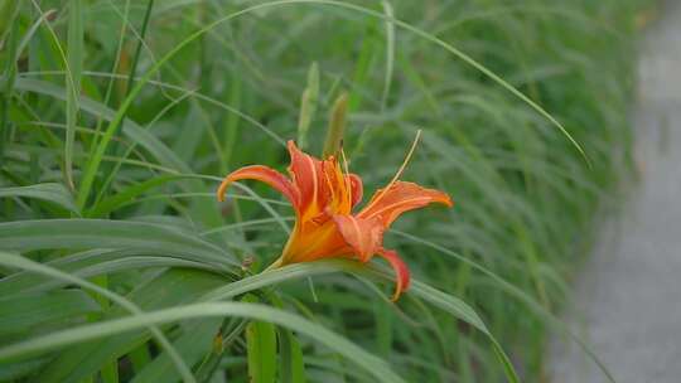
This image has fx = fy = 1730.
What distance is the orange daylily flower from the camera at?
About 819 millimeters from the camera.
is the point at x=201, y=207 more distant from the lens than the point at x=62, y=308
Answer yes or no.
Yes.
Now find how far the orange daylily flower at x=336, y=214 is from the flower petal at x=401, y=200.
Close to 53 millimeters.
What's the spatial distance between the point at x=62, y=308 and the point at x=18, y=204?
Looks like 230 millimeters.
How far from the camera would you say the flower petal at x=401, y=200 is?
It's 860 millimeters away.
